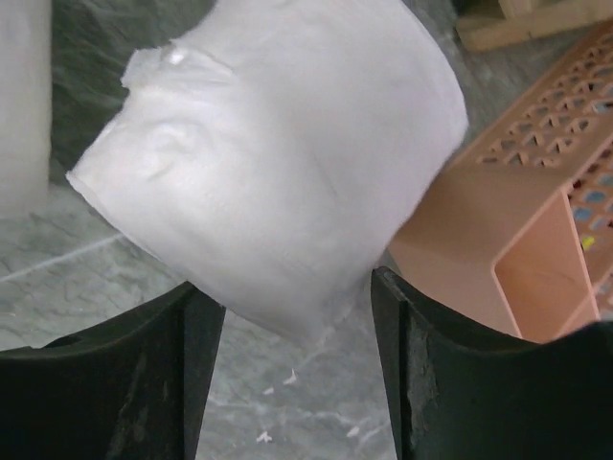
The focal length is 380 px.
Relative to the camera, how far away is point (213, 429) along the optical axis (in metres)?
0.224

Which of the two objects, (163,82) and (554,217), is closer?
(163,82)

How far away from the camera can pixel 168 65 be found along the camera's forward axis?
108 mm

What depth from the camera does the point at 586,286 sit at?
22.3 centimetres

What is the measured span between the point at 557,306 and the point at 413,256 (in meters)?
0.092

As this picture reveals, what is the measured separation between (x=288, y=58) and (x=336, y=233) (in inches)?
2.02

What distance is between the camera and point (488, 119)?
0.927 feet

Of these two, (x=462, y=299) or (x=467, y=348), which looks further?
(x=462, y=299)

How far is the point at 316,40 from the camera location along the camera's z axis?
0.349 ft

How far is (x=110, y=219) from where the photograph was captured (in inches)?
3.90

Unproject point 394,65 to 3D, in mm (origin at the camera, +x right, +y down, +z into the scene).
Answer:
(24, -49, 113)

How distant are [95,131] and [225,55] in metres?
0.096

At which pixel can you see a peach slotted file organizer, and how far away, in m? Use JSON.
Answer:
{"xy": [508, 230], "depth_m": 0.187}

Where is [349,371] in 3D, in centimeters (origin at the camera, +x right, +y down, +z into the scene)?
(2.5, 10.2, 26.5)

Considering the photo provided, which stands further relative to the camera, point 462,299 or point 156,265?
point 462,299

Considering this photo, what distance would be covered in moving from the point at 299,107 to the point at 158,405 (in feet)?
0.265

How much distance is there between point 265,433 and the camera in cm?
24.2

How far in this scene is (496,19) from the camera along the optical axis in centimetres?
20.9
